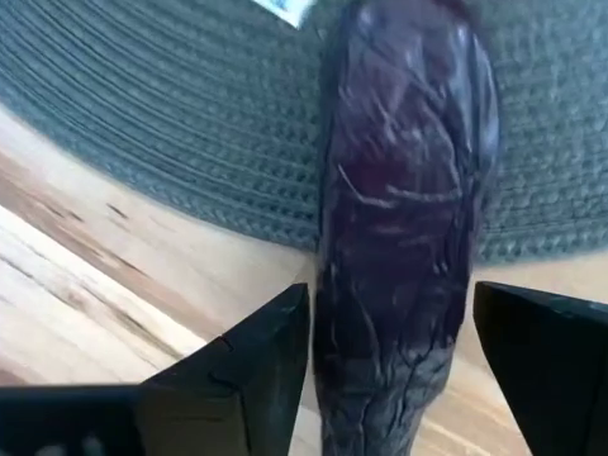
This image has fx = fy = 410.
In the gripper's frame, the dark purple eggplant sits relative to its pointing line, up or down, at 2.8 centimetres up.
